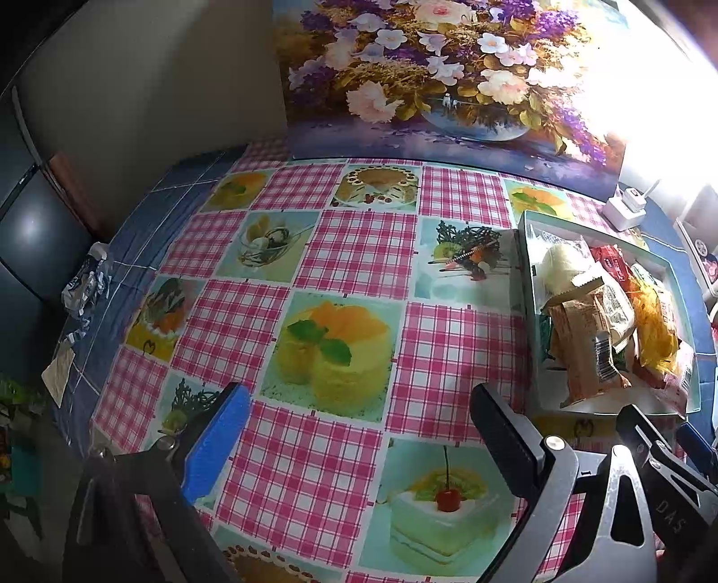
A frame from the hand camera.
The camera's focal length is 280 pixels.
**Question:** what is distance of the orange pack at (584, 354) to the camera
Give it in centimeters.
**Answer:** 15.1 cm

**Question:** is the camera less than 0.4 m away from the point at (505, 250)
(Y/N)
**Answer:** Y

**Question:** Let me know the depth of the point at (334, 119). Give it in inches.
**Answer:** 14.4 in

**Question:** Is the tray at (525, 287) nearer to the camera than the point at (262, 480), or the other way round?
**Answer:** The point at (262, 480)

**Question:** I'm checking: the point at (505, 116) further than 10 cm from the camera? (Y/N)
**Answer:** Y

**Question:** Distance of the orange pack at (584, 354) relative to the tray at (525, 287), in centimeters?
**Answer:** 10.5 cm

